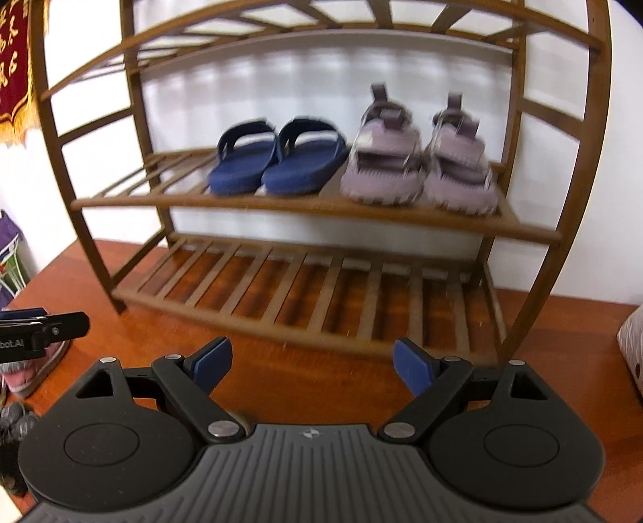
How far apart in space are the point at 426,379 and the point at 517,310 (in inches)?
20.20

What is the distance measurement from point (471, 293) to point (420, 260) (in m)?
0.125

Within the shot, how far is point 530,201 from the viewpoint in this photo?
40.4cm

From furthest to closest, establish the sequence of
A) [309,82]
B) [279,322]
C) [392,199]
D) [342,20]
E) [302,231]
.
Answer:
[302,231] > [279,322] > [309,82] > [342,20] > [392,199]

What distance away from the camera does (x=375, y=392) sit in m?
0.379

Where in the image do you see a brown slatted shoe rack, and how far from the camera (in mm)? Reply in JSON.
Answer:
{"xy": [240, 200], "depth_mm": 284}

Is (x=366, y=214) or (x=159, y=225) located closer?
(x=366, y=214)

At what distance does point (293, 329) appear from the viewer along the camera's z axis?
0.407 metres

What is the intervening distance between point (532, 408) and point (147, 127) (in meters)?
0.677

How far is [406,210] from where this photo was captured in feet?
0.821

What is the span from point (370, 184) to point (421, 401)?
0.208 meters

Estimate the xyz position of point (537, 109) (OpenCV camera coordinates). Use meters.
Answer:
(0.270, -0.194, 0.247)

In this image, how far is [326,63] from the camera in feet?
1.211

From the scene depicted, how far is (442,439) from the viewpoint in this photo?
1.97 inches

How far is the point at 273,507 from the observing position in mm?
35

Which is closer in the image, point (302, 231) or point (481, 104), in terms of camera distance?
point (481, 104)

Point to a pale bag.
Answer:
[631, 342]

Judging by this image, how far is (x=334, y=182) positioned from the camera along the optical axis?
1.022ft

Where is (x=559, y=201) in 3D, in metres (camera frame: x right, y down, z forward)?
(0.429, -0.118, 0.383)
